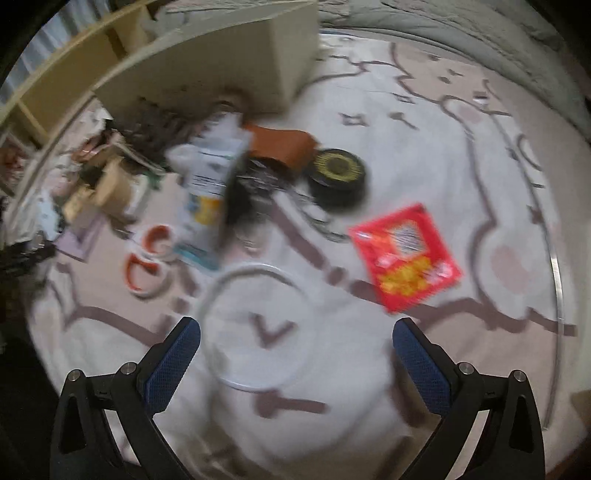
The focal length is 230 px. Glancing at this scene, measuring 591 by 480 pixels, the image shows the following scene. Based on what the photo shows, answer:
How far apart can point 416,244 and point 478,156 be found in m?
0.15

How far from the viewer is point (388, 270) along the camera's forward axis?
140 mm

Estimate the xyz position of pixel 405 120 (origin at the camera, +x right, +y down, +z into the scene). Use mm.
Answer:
(118, -146, 199)

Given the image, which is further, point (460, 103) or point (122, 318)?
point (460, 103)

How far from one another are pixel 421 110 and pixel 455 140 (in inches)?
2.30

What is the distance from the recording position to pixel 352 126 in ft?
0.65

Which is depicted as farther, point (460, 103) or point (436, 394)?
point (460, 103)

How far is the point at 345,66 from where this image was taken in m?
0.26

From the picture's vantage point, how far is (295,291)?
0.472 ft

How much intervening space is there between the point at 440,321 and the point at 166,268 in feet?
0.66

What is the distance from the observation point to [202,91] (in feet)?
0.61

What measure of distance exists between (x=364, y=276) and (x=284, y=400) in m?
0.09

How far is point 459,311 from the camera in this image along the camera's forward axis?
12.5 centimetres

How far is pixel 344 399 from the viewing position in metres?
0.11

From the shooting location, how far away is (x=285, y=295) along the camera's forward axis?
14.4 centimetres

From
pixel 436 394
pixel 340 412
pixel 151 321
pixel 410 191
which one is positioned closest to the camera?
pixel 436 394

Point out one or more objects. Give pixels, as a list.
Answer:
- thin white ring [255,325]

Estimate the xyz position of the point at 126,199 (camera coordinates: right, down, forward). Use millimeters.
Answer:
(-165, -53, 171)
